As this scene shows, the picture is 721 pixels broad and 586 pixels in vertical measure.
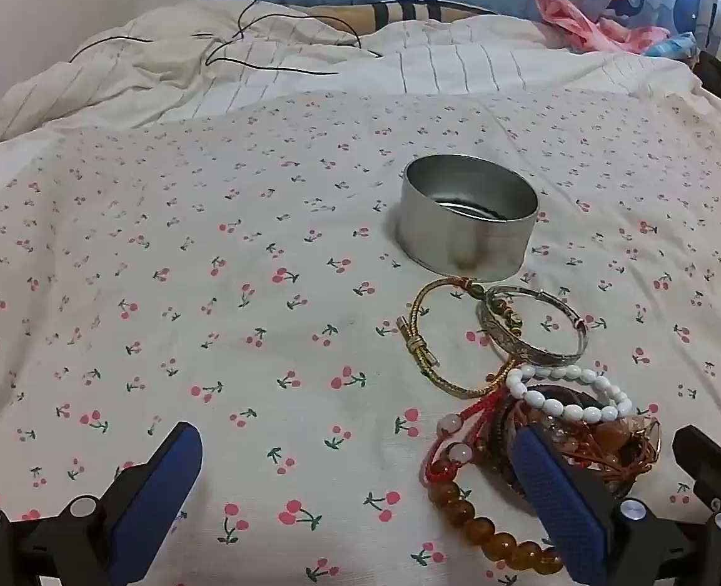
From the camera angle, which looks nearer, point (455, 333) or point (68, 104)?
point (455, 333)

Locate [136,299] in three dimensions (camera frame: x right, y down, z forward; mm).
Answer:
(-163, 2, 247)

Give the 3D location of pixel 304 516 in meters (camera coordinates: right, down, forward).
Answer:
(-0.024, 0.094, 0.142)

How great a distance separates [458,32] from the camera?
732 mm

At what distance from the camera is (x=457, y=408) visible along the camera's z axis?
181mm

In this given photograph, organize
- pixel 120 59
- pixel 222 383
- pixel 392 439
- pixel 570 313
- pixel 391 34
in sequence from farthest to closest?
pixel 391 34 > pixel 120 59 > pixel 570 313 > pixel 222 383 > pixel 392 439

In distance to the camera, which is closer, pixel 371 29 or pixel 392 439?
pixel 392 439

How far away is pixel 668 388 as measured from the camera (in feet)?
0.559

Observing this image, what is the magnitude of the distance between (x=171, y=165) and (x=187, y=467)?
40.1cm

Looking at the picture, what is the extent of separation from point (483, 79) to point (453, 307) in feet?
1.795

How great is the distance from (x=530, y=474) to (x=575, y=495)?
24mm

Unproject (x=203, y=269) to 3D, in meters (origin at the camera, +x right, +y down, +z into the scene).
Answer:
(-0.114, -0.018, 0.266)

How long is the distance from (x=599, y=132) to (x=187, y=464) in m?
0.573

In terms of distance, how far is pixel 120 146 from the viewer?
46.0 cm

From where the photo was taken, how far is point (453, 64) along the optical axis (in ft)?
1.918

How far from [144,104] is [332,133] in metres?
0.430

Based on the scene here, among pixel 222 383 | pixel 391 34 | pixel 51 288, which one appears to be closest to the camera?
pixel 222 383

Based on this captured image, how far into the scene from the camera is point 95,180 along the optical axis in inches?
14.75

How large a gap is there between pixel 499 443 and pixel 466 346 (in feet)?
0.200

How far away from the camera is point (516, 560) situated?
0.116 meters

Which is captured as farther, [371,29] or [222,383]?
[371,29]

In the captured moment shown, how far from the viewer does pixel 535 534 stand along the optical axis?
128 millimetres

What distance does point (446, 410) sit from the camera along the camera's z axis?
0.594 feet
